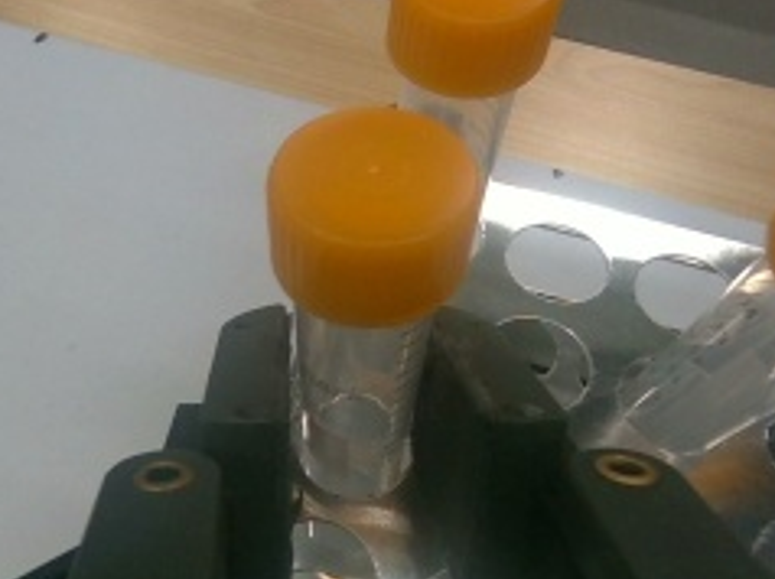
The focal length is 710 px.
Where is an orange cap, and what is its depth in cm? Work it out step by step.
Pixel: (467, 27)
Opposite edges: (389, 40), (548, 40)
Span in pixels = 548 - 389 = 159 px
Physical span ≈ 2.0 cm
Depth = focal length * physical span / span in pixels = 710 * 2.0 / 159 = 8.9 cm
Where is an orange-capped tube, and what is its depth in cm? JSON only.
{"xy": [372, 193], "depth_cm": 5.6}
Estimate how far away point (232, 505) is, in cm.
7.8
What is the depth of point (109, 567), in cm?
6.2
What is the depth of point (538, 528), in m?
0.079
